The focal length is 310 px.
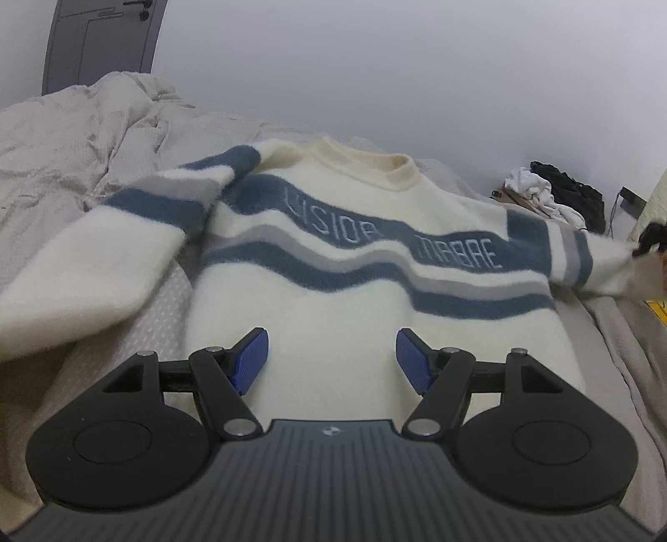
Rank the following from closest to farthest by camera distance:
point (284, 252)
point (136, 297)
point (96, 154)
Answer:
1. point (136, 297)
2. point (284, 252)
3. point (96, 154)

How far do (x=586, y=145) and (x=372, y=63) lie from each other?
104.1 centimetres

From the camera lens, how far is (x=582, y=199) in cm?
97.0

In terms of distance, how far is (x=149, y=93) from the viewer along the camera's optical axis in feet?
2.068

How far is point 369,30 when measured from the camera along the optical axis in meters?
0.965

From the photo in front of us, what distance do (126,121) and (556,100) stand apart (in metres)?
1.493

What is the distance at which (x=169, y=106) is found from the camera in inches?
21.94

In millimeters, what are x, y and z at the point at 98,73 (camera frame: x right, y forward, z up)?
(-1309, 1103, 1066)

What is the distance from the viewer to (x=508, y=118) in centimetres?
105.2

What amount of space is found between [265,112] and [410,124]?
0.606m

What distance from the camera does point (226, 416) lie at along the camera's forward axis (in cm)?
6.4

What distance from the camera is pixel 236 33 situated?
1012 millimetres

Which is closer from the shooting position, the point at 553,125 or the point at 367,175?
the point at 367,175

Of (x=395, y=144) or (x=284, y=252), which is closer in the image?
(x=284, y=252)

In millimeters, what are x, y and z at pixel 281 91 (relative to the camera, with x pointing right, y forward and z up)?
(-224, 1148, 720)

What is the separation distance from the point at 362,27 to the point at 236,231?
1.148m

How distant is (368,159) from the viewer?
0.541 m
